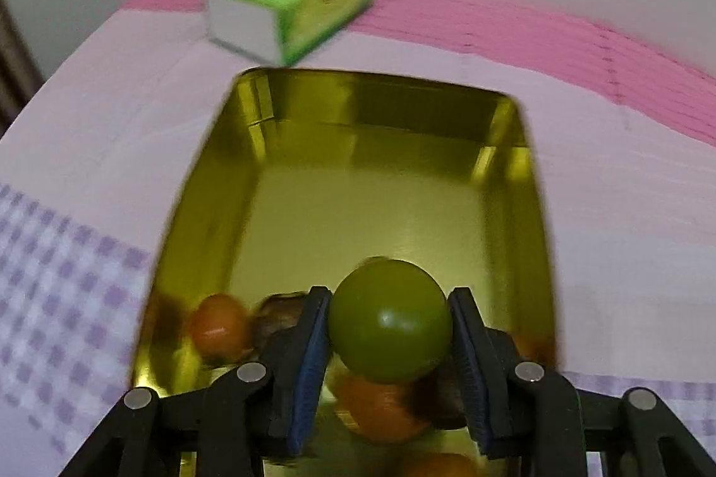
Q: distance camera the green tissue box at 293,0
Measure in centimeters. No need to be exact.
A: Approx. 25 centimeters.
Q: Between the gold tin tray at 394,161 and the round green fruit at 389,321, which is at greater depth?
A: The gold tin tray.
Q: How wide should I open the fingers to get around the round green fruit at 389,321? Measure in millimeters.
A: Approx. 33 millimeters.
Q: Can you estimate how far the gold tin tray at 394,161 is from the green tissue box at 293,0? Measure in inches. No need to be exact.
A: Approx. 6 inches.
